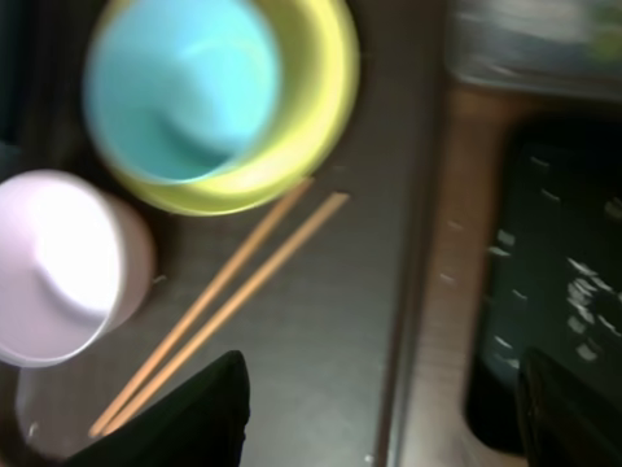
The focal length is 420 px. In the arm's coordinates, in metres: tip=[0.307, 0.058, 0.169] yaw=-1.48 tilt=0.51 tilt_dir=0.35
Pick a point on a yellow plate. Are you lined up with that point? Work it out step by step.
Yellow plate: at (314, 26)
Going straight down, the gripper lands at: (415, 303)
Error right in the picture ≈ -0.064 m
Error up in the picture ≈ 0.178 m
Picture right, in the arm's axes = (cos(yaw), sin(yaw)) = (cos(-1.48), sin(-1.48)) = (0.091, -0.996)
Picture up, in the arm's axes = (-sin(yaw), cos(yaw)) = (0.996, 0.091)
Move = error right × picture right + error up × picture up = -0.064 × (0.091, -0.996) + 0.178 × (0.996, 0.091) = (0.171, 0.080) m
New position = tip + move = (0.307, 0.058) + (0.171, 0.080) = (0.478, 0.138) m
Length of the move = √(0.171² + 0.080²) = 0.189 m
Lined up (within 0.02 m)? 0.189 ≥ 0.02, so no
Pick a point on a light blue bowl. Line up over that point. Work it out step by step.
Light blue bowl: at (184, 62)
Going straight down, the gripper lands at: (415, 303)
Error right in the picture ≈ -0.159 m
Error up in the picture ≈ 0.162 m
Picture right, in the arm's axes = (cos(yaw), sin(yaw)) = (cos(-1.48), sin(-1.48)) = (0.091, -0.996)
Picture up, in the arm's axes = (-sin(yaw), cos(yaw)) = (0.996, 0.091)
Move = error right × picture right + error up × picture up = -0.159 × (0.091, -0.996) + 0.162 × (0.996, 0.091) = (0.147, 0.173) m
New position = tip + move = (0.307, 0.058) + (0.147, 0.173) = (0.454, 0.231) m
Length of the move = √(0.147² + 0.173²) = 0.227 m
Lined up already (within 0.02 m)? 0.227 ≥ 0.02, so no
